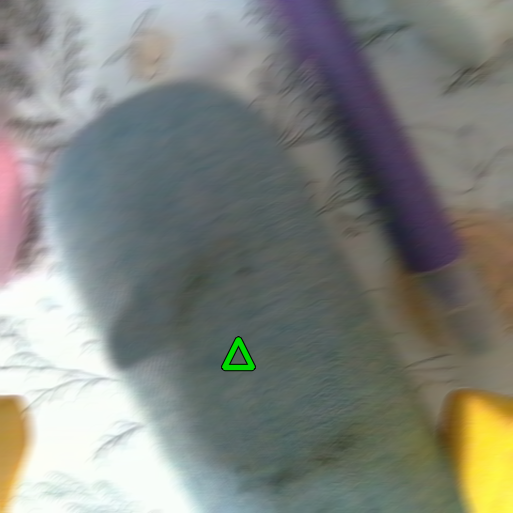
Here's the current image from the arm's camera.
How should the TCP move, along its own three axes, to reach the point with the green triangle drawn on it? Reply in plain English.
Approximately 0.0 cm to the right, 1.8 cm up and 0.1 cm back.

